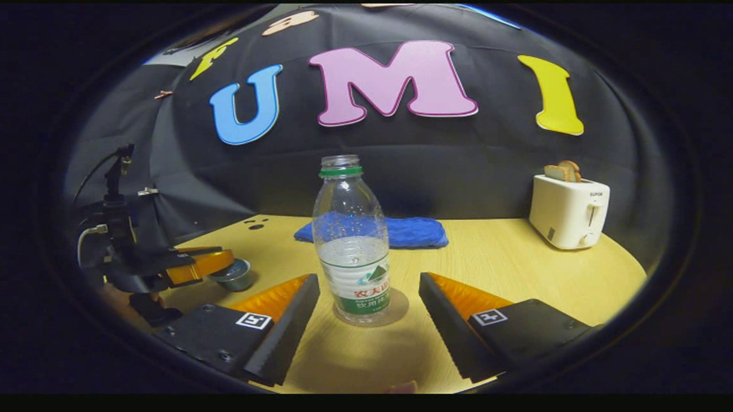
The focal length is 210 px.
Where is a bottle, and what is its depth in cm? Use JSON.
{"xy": [349, 226], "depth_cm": 19.1}
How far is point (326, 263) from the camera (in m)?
0.210
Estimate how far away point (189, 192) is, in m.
0.625
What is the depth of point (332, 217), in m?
0.190
